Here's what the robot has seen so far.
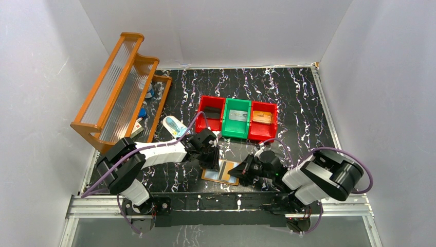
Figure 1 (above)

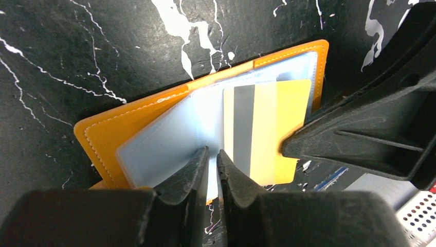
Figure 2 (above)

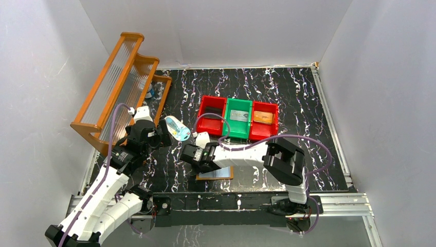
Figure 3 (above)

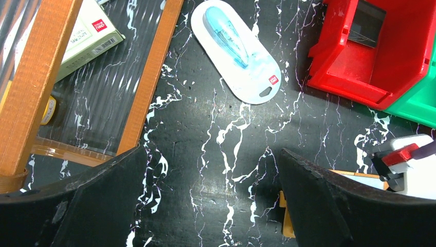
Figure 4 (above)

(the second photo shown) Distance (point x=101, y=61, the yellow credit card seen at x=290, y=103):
11.0 centimetres
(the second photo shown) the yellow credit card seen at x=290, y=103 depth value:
14.3 centimetres
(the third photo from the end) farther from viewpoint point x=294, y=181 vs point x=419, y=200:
Point x=419, y=200
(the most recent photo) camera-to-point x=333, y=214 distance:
8.0 centimetres
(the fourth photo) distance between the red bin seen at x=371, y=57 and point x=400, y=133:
13.0 centimetres
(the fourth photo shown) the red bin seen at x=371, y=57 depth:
34.5 centimetres
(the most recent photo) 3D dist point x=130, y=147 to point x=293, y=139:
22.7 centimetres
